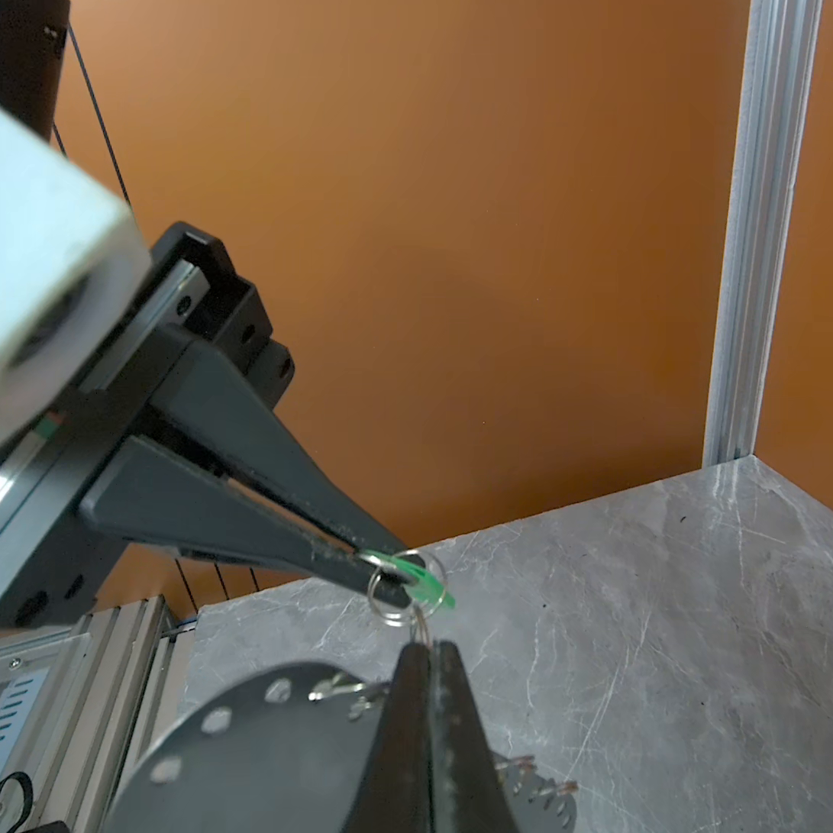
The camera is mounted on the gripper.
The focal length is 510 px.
The z-distance from the camera to the green tag is 13.3 centimetres.
